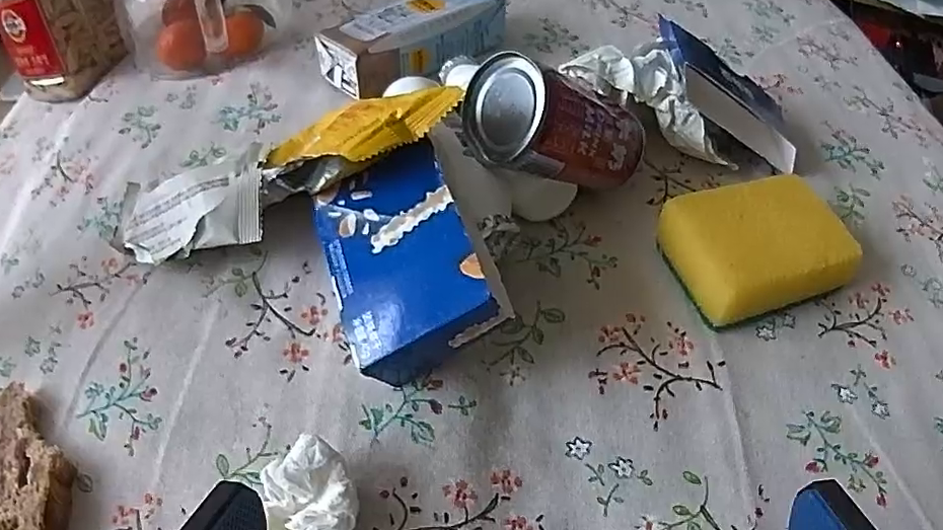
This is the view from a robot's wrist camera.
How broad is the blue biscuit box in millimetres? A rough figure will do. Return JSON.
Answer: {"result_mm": 45}
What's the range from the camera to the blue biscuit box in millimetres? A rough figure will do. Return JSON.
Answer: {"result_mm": 179}
